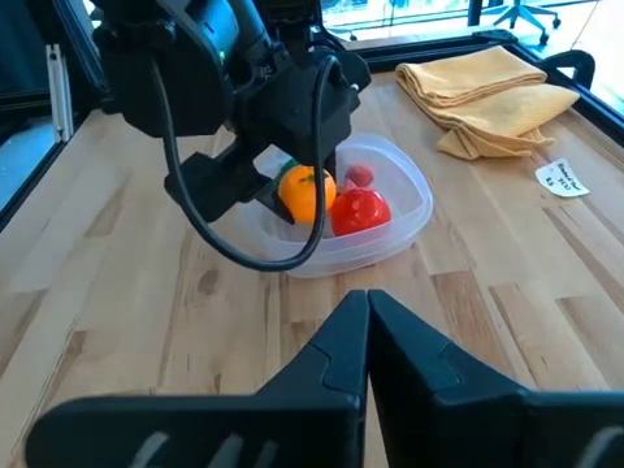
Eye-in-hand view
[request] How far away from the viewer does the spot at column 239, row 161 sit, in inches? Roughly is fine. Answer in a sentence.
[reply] Along the camera's viewing axis, the spot at column 239, row 161 is 12 in out.
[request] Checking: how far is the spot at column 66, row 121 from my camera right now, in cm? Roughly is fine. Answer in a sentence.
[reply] The camera is separated from the spot at column 66, row 121 by 64 cm.
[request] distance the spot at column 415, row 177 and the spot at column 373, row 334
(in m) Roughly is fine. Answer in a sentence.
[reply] Going straight from the spot at column 415, row 177 to the spot at column 373, row 334 covers 0.34 m.
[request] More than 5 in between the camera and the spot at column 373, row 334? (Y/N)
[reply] N
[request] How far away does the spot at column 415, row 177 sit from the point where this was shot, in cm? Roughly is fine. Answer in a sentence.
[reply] The distance from the camera to the spot at column 415, row 177 is 40 cm.
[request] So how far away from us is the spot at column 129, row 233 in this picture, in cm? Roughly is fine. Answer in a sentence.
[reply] From the viewpoint of this photo, the spot at column 129, row 233 is 46 cm away.
